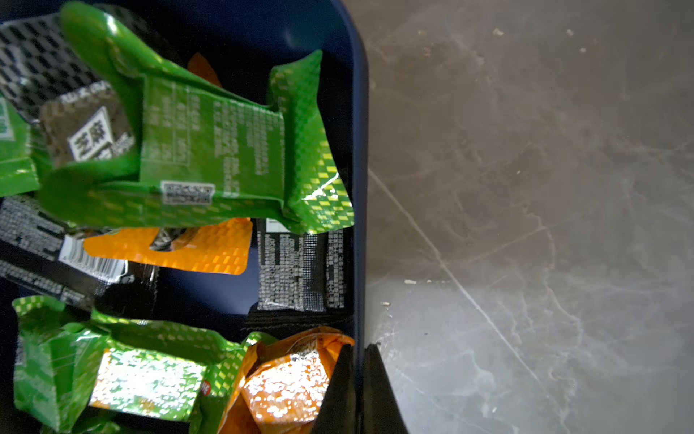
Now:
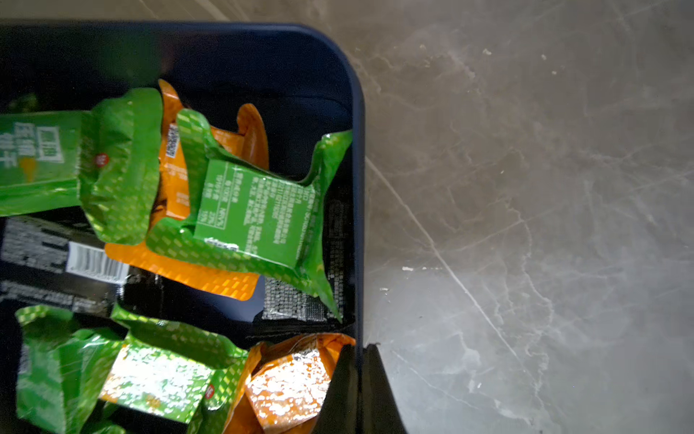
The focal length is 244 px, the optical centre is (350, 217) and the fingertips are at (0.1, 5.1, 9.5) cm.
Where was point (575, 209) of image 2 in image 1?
[610, 213]
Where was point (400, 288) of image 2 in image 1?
[403, 302]
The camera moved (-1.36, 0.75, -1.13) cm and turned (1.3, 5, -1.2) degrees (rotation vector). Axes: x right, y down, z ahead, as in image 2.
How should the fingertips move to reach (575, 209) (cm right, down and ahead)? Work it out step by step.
Match in image 1: (610, 213)
Lens distortion: small
Without the rotation = (610, 213) rotated by (-1.3, -5, 1.2) degrees = (568, 223)
Disparity in y = 223 - 209 = 14 px
Pixels from centre = 223 - 217 = 6 px
Depth = (focal length · move down - pixels from centre · move ahead) / disparity = (244 · 0.75 - 6 · (-1.13)) / 14 = (183 - (-6.78)) / 14 = 189.78 / 14 = 13.6 cm
Right of the camera = (x - centre x) · depth / focal length = (575 - 350) · 13.6 / 244 = 12.5 cm
Down from the camera = (y - centre y) · depth / focal length = (209 - 217) · 13.6 / 244 = -0.4 cm
From the fingertips = (right, down, depth) - fingertips = (12.5, -0.4, 13.6) - (0.1, 5.1, 9.5) = (12.4, -5.5, 4.1) cm
Between the fingers? no
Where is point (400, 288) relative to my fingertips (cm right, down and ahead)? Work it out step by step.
Match in image 1: (403, 302)
Lens distortion: small
Without the rotation = (403, 302) rotated by (-1.3, -5, 1.2) degrees = (380, 308)
Disparity in x = 380 - 400 = -20 px
Pixels from centre = 380 - 350 = 30 px
Depth = (focal length · move right - pixels from centre · move ahead) / disparity = (244 · (-1.36) - 30 · (-1.13)) / (-20) = (-331.84 - (-33.9)) / (-20) = -297.94 / (-20) = 14.9 cm
Right of the camera ≈ 3.0 cm
Down from the camera ≈ 4.0 cm
From the fingertips = (right, down, depth) - fingertips = (3.0, 4.0, 14.9) - (0.1, 5.1, 9.5) = (2.9, -1.1, 5.4) cm
Between the fingers? no
